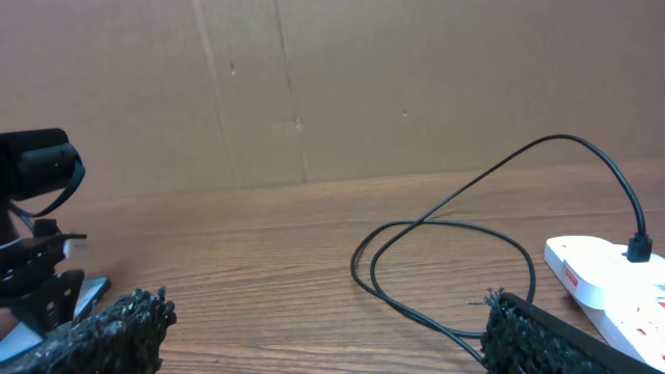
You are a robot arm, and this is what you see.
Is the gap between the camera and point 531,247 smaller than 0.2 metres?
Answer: No.
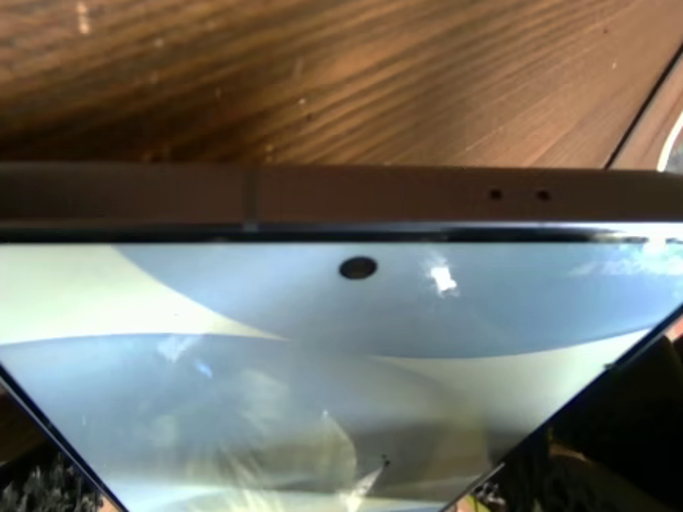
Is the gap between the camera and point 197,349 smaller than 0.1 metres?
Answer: Yes.
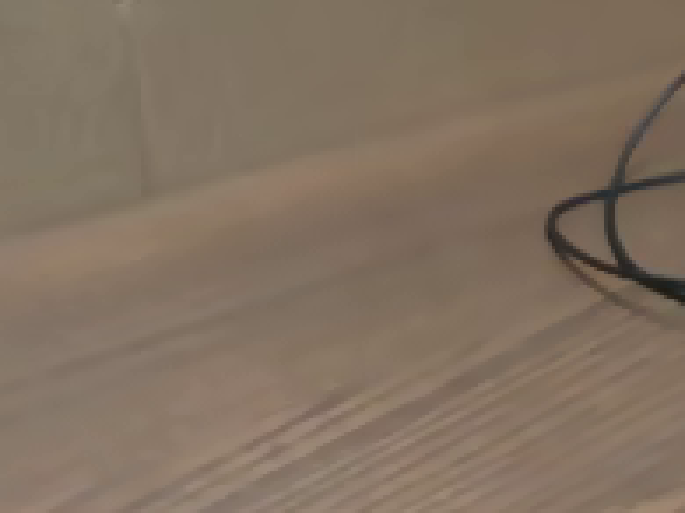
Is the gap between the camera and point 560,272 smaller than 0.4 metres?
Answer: No.
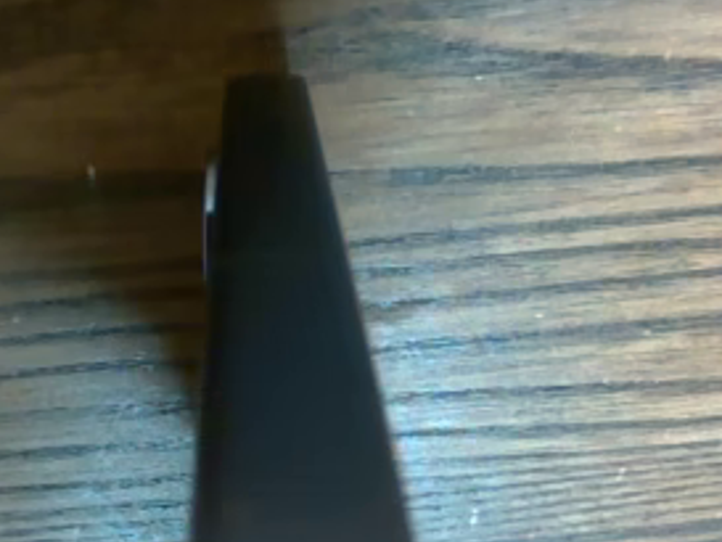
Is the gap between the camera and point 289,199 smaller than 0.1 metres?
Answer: Yes.
